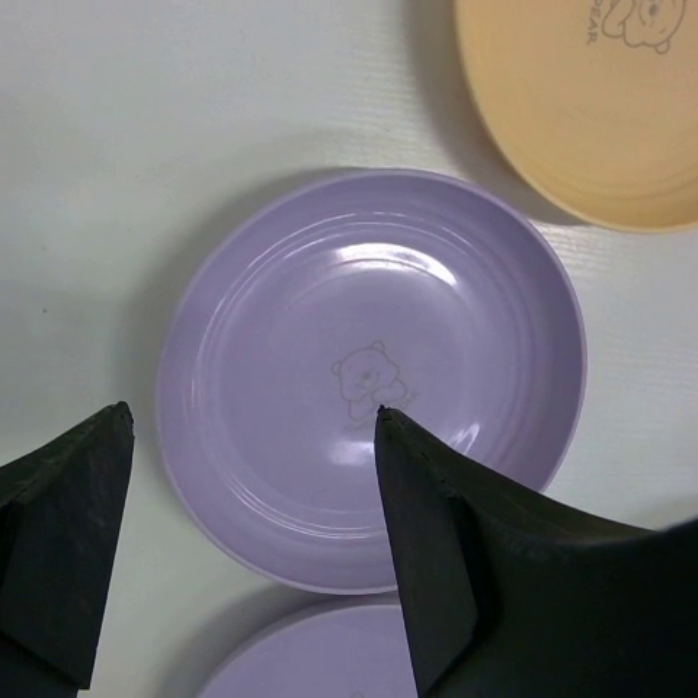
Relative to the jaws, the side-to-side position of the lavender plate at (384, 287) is 55 mm right.
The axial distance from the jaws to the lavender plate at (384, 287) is 107 mm.
